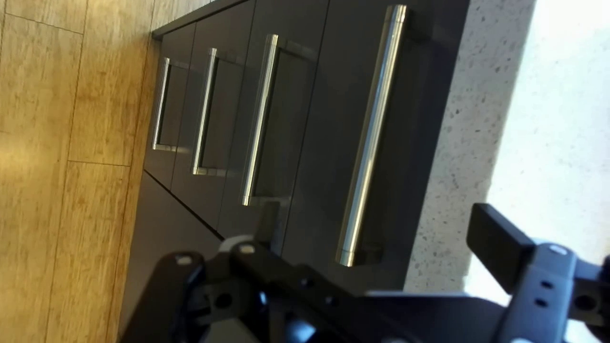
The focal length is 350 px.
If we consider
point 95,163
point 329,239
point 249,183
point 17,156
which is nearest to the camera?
point 329,239

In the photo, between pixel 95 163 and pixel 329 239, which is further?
pixel 95 163

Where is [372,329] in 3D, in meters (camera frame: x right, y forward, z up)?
(0.013, 0.072, -0.032)

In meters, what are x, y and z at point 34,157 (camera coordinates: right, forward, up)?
(-0.617, 0.789, 0.035)

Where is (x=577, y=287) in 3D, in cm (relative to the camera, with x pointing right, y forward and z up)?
(8.6, 11.1, -3.6)

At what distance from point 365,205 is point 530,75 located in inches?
4.65

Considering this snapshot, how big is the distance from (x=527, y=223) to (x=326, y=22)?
0.238m

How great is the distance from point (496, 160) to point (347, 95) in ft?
0.476

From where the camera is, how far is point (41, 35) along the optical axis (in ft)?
2.494

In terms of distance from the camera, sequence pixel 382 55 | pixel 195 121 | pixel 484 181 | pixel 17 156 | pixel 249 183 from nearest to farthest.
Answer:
pixel 484 181
pixel 382 55
pixel 249 183
pixel 195 121
pixel 17 156

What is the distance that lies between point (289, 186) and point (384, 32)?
17.5 centimetres

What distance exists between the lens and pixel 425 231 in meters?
0.206

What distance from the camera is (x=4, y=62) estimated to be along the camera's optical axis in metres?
0.731

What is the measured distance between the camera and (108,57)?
0.840m

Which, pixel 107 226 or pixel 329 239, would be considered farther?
pixel 107 226

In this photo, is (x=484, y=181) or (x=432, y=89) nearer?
(x=484, y=181)

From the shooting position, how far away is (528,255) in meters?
0.118

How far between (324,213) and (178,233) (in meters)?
0.373

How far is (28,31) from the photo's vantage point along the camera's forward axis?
0.746 metres

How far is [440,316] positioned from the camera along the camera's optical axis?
87mm

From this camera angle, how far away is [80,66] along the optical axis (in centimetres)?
81.0

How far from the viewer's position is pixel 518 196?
0.201 m

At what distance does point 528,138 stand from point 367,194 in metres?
0.097
